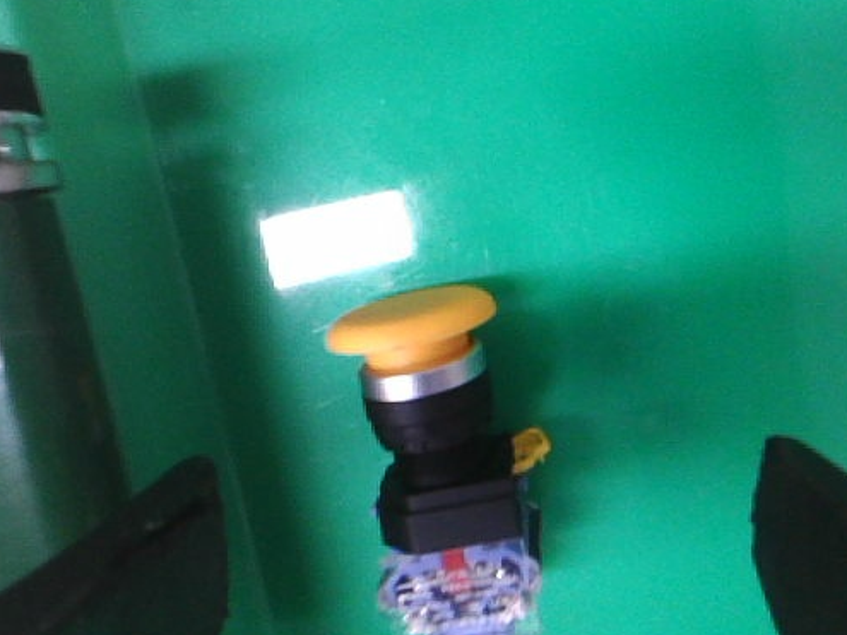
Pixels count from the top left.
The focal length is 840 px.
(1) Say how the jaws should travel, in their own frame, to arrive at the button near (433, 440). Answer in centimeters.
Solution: left by 1.4, then down by 2.4, then forward by 6.0
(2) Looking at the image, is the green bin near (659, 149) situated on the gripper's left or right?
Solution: right
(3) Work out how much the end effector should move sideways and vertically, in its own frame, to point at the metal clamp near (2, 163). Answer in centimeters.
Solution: left by 8.5, then up by 3.9
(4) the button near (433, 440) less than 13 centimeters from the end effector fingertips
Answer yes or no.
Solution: yes
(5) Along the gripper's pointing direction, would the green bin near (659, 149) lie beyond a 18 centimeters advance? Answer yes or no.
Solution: no
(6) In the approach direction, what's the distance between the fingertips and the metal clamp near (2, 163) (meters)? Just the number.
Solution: 0.045
